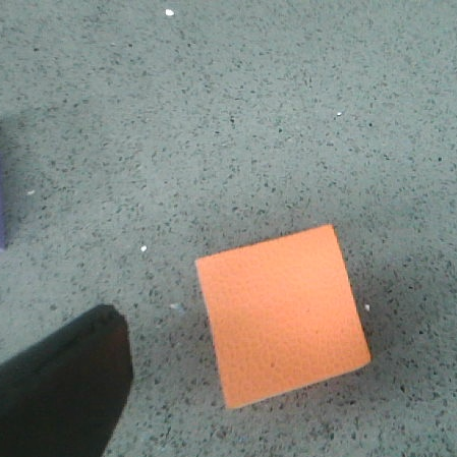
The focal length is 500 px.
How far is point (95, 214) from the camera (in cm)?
27.2
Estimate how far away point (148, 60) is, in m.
0.308
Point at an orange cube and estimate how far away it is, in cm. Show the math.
Position in the image: (286, 328)
Edges: (260, 243), (300, 386)
Size in pixels = sqrt((300 - 260)^2 + (386 - 243)^2) = 148 px
Real size: about 5.9 cm
Depth = focal length * real size / size in pixels = 500 * 5.9 / 148 = 19.9 cm
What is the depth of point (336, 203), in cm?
28.3
